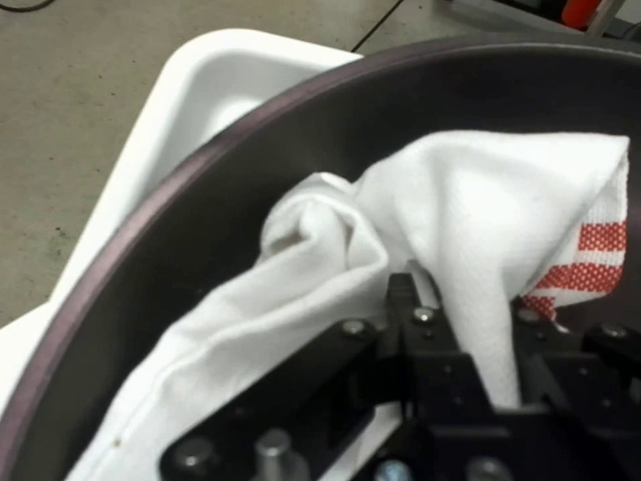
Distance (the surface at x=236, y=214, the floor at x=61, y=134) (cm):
114.9
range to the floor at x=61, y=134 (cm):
114.1
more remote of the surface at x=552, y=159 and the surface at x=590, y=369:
surface at x=552, y=159
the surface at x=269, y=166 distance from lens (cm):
15.8
